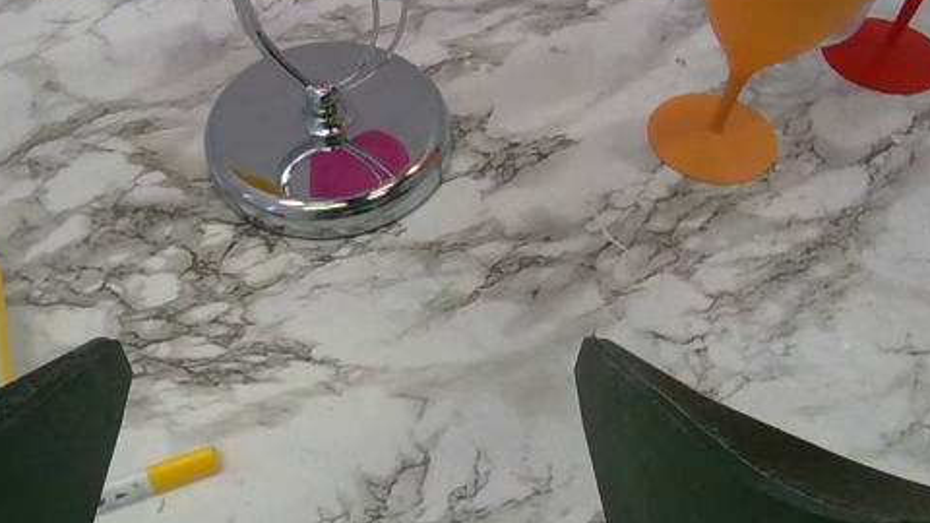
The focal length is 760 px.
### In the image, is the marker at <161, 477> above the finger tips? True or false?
false

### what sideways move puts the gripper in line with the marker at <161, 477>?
left 9.3 cm

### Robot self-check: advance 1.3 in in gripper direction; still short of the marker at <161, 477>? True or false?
true

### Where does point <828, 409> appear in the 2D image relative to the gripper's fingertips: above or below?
below

